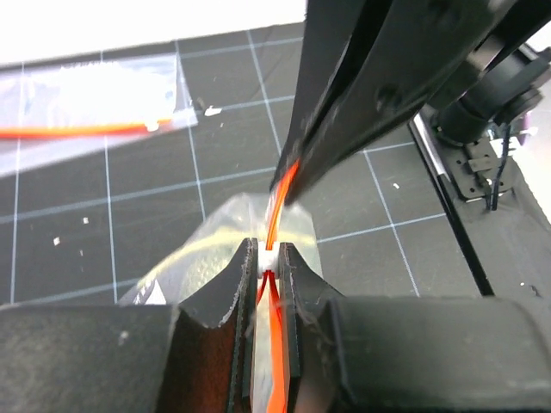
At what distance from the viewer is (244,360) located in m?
0.086

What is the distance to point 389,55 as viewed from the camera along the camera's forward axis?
9.6cm

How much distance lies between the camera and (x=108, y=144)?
431 mm

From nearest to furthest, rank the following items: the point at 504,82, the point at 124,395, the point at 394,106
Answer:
the point at 124,395, the point at 394,106, the point at 504,82

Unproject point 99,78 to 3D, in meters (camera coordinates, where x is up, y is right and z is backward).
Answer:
(0.180, -0.245, -0.463)

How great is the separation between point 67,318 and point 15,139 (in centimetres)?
51.5

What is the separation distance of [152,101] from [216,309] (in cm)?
44.0

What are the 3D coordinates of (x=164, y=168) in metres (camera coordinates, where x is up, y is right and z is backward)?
(0.050, -0.139, -0.423)

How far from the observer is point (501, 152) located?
43.1 centimetres

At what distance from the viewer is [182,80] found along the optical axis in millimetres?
471

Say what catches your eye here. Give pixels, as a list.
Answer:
- zipper (276, 215)

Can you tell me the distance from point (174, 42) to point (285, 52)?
0.542 feet

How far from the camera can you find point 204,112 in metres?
0.455

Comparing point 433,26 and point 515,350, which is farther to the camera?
point 433,26

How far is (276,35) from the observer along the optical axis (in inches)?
20.19

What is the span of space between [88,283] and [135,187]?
12.2 centimetres

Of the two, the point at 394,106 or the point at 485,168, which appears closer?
the point at 394,106

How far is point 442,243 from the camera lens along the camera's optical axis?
1.312 feet
